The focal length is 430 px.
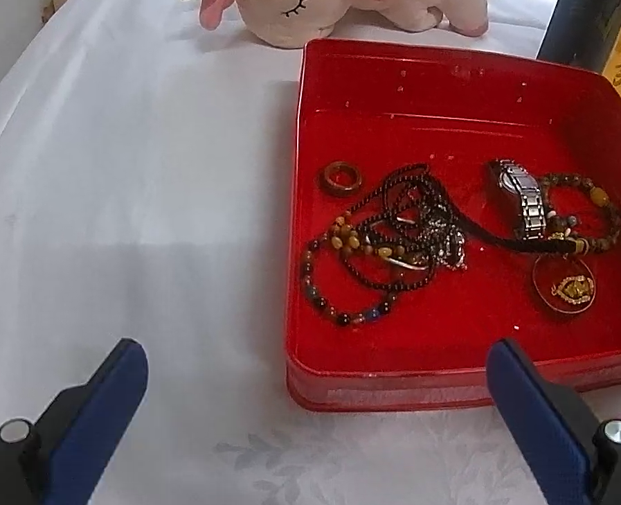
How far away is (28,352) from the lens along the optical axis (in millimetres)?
217

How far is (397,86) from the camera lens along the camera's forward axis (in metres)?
0.302

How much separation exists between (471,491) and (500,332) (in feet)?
0.307

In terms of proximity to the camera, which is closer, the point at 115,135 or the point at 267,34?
the point at 115,135

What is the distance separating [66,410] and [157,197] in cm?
22.1

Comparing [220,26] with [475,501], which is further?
[220,26]

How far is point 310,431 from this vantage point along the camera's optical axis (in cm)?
20.1

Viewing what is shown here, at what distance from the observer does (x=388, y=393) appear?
0.168 metres

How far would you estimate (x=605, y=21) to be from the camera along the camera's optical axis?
0.296 meters

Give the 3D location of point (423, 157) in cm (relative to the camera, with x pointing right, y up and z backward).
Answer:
(8.4, 7.0, -30.2)

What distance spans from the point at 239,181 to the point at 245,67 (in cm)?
14.1

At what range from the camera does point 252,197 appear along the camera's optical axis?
0.278 metres

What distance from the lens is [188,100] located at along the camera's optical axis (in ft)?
1.093

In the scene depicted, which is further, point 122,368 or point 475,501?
point 475,501

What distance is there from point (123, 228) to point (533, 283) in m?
0.268

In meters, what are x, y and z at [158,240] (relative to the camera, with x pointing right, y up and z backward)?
(-0.098, 0.007, -0.261)

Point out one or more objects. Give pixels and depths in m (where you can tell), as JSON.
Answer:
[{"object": "beaded bracelet", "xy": [603, 210]}, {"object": "metal watch", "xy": [521, 197], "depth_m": 0.251}, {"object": "small brown ring", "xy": [340, 177]}, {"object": "round gold pendant", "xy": [565, 285], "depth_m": 0.240}, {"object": "red tray", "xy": [454, 384], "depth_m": 0.160}, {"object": "white tablecloth", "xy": [108, 190], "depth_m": 0.282}]

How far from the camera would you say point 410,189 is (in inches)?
10.91
